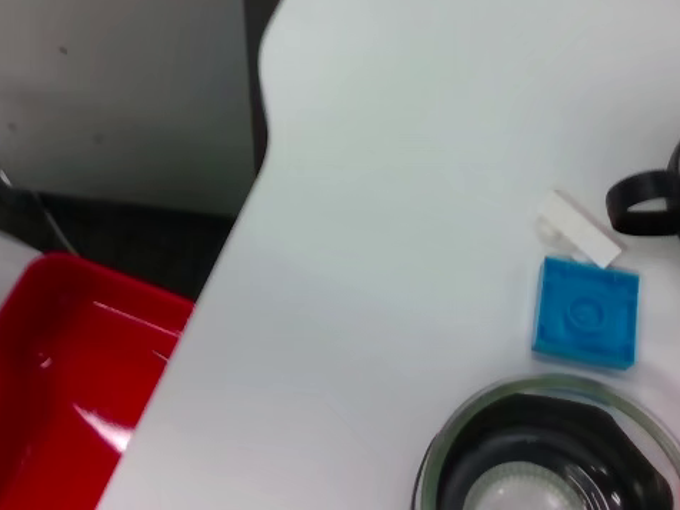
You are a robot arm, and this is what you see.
Do you know how wide the blue block seen at x=586, y=302 is?
From the image, the width of the blue block seen at x=586, y=302 is estimated at 3.3 cm.

What's the depth to the blue block seen at x=586, y=302?
In camera coordinates, the blue block seen at x=586, y=302 has a depth of 30.2 cm.

